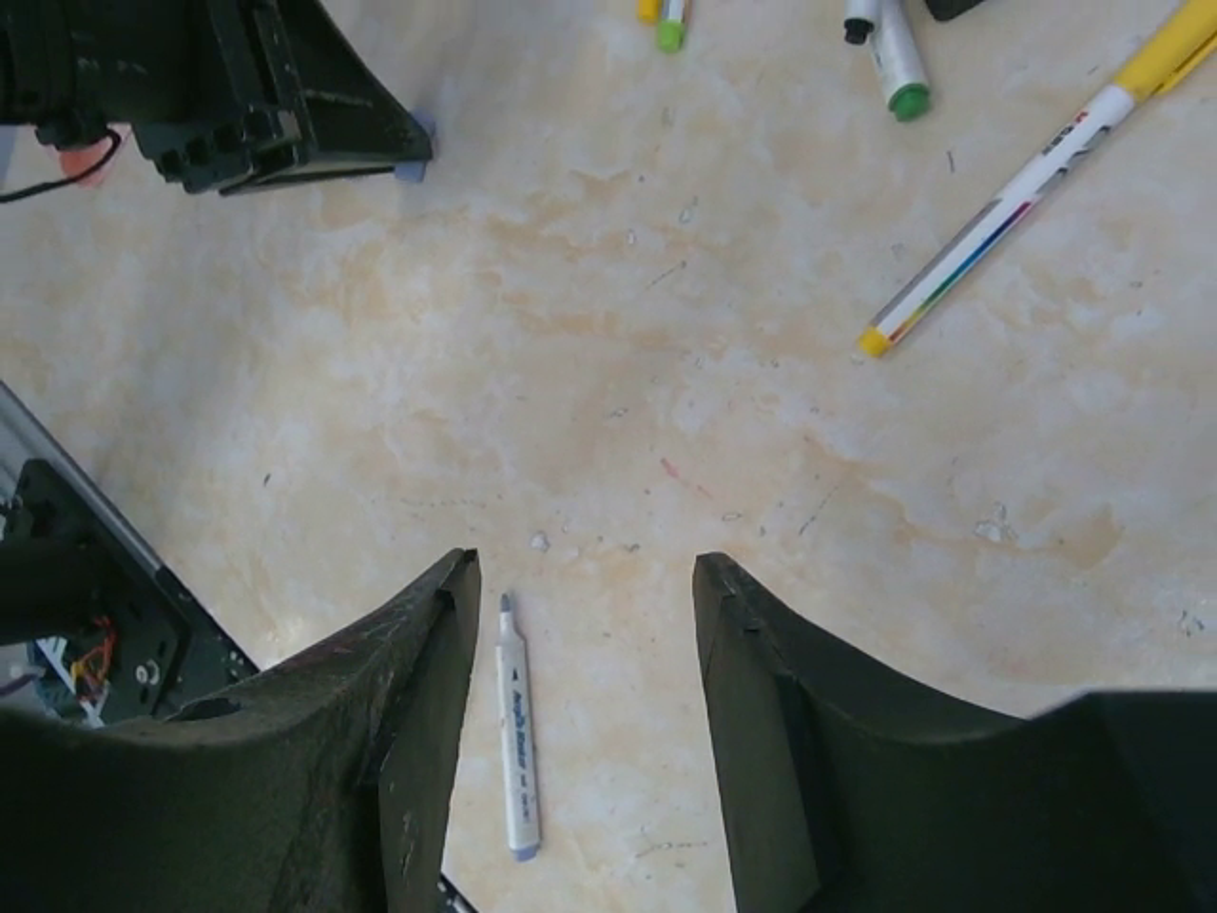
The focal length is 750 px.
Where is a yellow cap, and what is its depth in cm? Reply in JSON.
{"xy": [871, 341], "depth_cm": 24.4}
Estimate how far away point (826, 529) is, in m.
0.260
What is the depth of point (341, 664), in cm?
8.8
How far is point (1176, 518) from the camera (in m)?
0.213
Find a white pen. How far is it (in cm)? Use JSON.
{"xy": [514, 651], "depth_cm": 31.7}
